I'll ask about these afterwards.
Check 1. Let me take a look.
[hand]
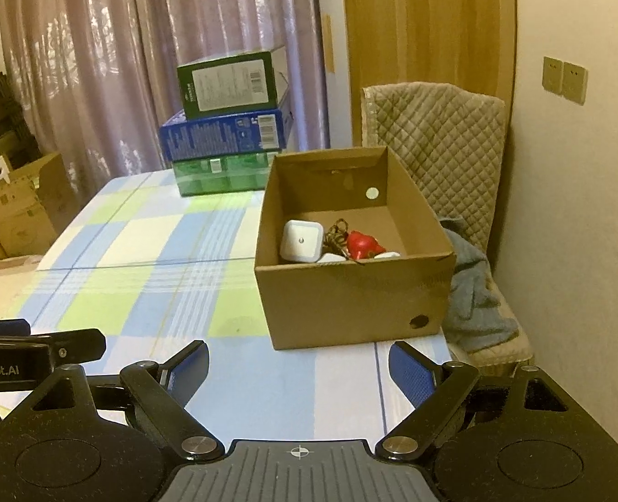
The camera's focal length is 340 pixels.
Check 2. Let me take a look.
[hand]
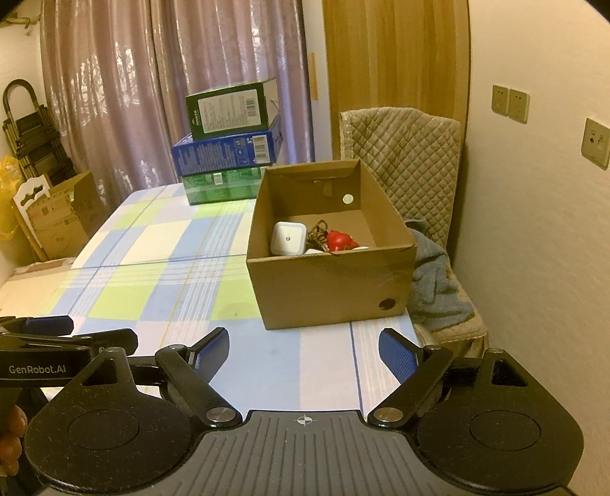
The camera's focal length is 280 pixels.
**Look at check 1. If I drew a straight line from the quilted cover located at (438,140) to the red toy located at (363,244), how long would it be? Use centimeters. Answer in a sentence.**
The quilted cover located at (438,140) and the red toy located at (363,244) are 52.0 cm apart.

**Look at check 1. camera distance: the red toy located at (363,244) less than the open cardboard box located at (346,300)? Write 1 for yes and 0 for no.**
0

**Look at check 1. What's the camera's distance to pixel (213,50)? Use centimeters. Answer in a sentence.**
Seen from the camera, pixel (213,50) lies at a depth of 143.3 cm.

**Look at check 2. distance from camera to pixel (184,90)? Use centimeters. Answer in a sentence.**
The estimated depth of pixel (184,90) from the camera is 135.6 cm.

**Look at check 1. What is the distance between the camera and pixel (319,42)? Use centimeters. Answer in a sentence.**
The estimated depth of pixel (319,42) from the camera is 140.4 cm.

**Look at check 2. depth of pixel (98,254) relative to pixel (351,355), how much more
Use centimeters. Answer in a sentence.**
Compared with pixel (351,355), pixel (98,254) is farther from the lens by 27.0 cm.

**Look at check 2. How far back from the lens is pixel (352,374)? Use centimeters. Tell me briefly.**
The distance from the camera to pixel (352,374) is 34.6 cm.

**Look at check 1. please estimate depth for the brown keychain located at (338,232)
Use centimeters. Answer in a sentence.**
The camera sees the brown keychain located at (338,232) at a depth of 57.2 cm.

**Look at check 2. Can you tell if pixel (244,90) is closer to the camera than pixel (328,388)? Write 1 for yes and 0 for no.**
0

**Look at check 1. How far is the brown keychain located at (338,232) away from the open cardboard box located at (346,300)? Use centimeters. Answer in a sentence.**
A string stretched from the brown keychain located at (338,232) to the open cardboard box located at (346,300) would measure 22.4 cm.

